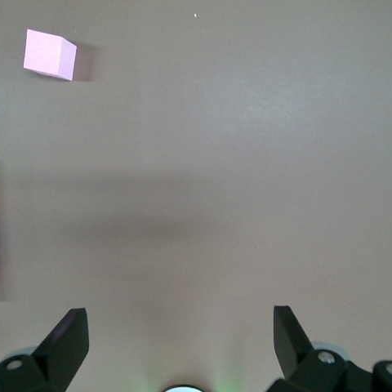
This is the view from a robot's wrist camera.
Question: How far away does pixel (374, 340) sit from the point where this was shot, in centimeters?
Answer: That's 67.1 cm.

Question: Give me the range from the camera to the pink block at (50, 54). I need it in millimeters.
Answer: Roughly 532 mm from the viewpoint.

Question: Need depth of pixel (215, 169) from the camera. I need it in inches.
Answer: It's roughly 24.2 in from the lens.

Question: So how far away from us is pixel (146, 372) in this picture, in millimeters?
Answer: I'd say 712 mm.

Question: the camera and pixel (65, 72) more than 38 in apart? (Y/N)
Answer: N

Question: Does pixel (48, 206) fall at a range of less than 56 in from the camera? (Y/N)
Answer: Y

